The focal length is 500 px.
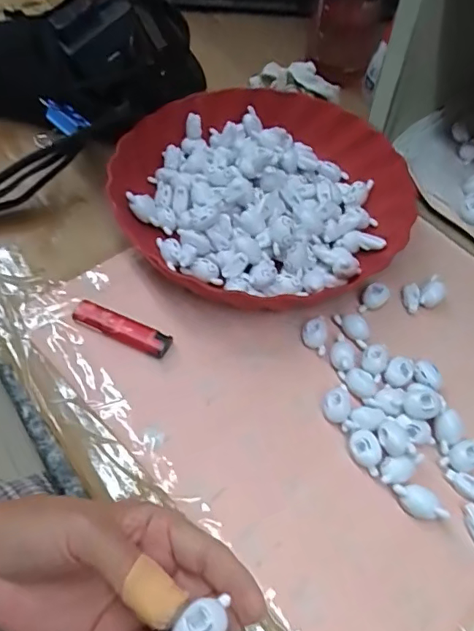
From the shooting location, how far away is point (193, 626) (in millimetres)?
205

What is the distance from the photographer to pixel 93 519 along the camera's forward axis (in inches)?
9.43

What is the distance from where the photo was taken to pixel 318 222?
1.382 feet

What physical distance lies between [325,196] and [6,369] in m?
0.294

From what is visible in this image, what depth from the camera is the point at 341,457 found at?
32.8cm

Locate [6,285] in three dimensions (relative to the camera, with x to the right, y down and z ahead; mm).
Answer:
(-181, -23, 399)

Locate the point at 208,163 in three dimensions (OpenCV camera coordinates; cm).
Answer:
(-2.5, -13.4, 44.7)

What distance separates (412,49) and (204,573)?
410 millimetres

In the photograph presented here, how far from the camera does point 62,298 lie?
39.3cm

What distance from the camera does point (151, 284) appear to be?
404 millimetres

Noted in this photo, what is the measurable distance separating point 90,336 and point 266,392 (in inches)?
5.35

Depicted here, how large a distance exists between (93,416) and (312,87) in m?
0.400

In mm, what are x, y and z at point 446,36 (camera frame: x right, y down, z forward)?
(187, -248, 453)

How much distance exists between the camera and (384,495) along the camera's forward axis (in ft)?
1.021

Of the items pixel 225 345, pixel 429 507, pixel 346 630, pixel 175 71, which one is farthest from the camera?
pixel 175 71

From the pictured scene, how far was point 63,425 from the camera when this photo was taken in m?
0.339

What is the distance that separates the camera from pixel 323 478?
0.320m

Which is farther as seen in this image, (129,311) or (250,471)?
(129,311)

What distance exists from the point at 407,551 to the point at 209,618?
0.143 meters

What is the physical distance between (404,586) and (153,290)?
268 millimetres

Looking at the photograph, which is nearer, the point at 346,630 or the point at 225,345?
the point at 346,630

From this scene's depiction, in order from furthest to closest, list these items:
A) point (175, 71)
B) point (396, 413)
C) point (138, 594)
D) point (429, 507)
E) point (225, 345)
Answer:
point (175, 71)
point (225, 345)
point (396, 413)
point (429, 507)
point (138, 594)
